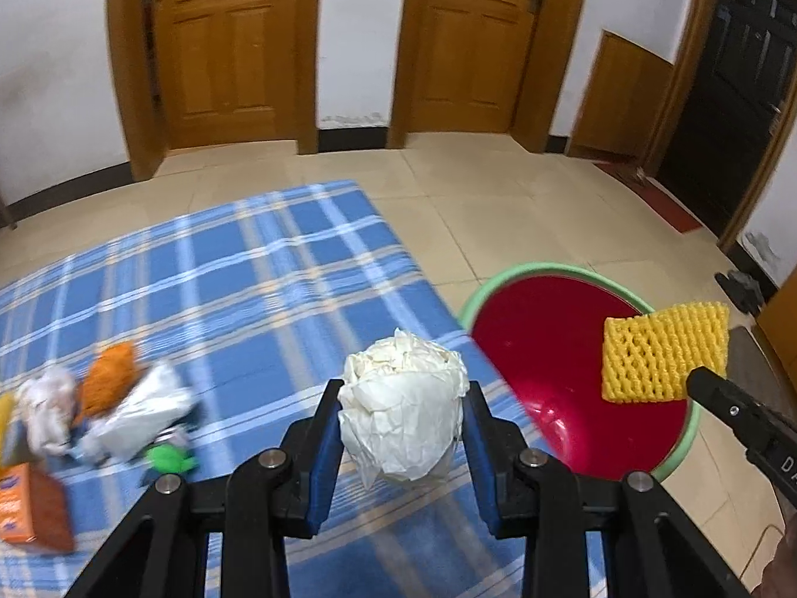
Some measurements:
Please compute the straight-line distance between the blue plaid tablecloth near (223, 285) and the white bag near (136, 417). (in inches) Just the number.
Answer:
5
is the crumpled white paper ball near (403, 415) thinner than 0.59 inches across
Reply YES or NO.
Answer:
NO
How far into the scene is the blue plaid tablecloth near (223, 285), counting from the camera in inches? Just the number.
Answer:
10
